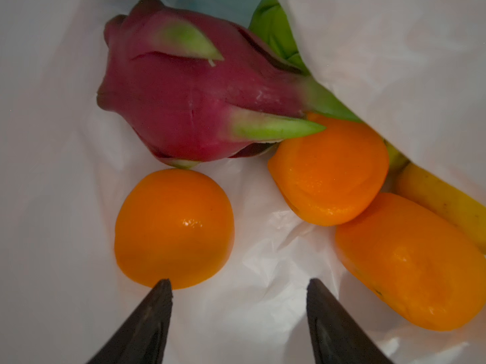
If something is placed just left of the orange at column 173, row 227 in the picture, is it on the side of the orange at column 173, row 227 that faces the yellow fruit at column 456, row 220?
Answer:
no
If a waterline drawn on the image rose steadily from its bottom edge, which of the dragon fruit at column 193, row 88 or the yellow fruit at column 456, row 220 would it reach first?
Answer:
the yellow fruit
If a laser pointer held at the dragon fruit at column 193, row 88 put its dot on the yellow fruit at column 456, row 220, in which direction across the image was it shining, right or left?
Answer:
right
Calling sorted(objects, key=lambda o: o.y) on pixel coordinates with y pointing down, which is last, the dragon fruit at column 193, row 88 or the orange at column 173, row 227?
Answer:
the orange
